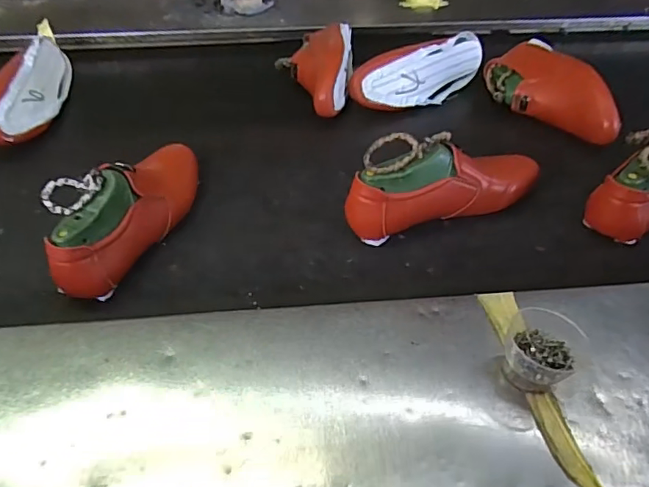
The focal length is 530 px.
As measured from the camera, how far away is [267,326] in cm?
50.4

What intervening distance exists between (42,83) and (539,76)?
77.5 cm

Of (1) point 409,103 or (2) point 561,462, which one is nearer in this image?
(2) point 561,462

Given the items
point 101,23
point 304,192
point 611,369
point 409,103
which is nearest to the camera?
point 611,369

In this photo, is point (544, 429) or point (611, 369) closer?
point (544, 429)

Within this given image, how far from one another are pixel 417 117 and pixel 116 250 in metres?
0.554

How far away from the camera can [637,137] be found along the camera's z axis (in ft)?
2.333

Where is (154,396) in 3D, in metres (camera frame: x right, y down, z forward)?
(-0.144, 0.130, 0.443)

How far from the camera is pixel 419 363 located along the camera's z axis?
0.484 meters

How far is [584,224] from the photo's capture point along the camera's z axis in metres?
0.703

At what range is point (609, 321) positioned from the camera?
535mm

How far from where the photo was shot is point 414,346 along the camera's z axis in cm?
49.6

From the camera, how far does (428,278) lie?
2.034ft

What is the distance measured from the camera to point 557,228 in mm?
686

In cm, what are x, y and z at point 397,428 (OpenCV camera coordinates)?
(5.8, 14.9, 43.5)

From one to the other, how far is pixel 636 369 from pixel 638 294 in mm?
94

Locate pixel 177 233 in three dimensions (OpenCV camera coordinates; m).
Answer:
(-0.181, -0.012, 0.642)

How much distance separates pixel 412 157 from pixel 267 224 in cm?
19.3

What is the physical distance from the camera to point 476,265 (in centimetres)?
63.2

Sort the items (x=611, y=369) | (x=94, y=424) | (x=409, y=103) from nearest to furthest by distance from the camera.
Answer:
(x=94, y=424), (x=611, y=369), (x=409, y=103)

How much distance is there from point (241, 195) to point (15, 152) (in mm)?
346

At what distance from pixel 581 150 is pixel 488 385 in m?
0.459
